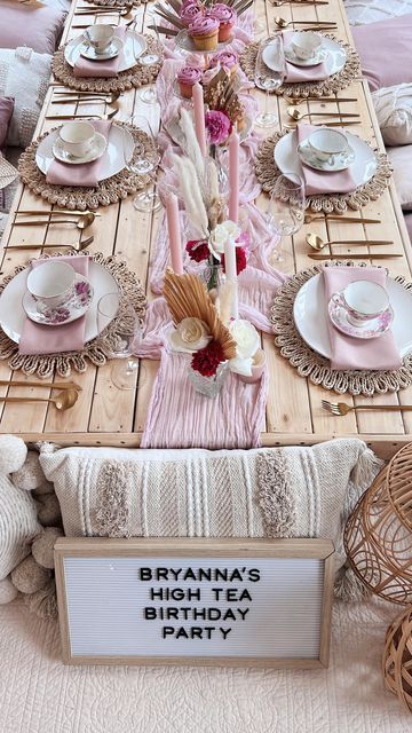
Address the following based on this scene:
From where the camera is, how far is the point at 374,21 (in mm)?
2887

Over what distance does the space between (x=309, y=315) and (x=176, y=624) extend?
0.67 metres

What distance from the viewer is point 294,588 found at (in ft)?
4.61

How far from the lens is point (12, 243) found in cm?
178

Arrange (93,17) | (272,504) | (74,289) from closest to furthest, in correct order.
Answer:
(272,504) < (74,289) < (93,17)

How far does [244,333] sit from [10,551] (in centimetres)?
65

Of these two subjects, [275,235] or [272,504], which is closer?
[272,504]

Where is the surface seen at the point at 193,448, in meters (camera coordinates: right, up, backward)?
(-0.02, -0.16, -1.43)

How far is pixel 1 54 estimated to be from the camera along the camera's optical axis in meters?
2.54

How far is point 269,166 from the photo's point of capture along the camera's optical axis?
6.36ft

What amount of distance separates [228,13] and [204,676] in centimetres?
172

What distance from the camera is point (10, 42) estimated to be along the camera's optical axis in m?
2.67

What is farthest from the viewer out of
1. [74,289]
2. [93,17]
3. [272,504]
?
[93,17]

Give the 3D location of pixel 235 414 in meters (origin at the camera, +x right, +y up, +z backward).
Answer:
(0.06, -0.09, -1.45)

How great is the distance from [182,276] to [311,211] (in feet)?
2.20

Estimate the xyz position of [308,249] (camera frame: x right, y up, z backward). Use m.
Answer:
(0.24, 0.27, -1.74)

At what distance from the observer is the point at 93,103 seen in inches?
85.6

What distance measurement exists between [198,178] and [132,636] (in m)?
0.88

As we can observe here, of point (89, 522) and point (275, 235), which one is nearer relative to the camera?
point (89, 522)

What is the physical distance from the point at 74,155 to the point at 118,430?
847mm

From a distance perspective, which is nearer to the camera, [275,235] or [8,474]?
[8,474]

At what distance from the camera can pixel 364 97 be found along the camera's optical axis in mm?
2139

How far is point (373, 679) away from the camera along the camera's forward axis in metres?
1.46
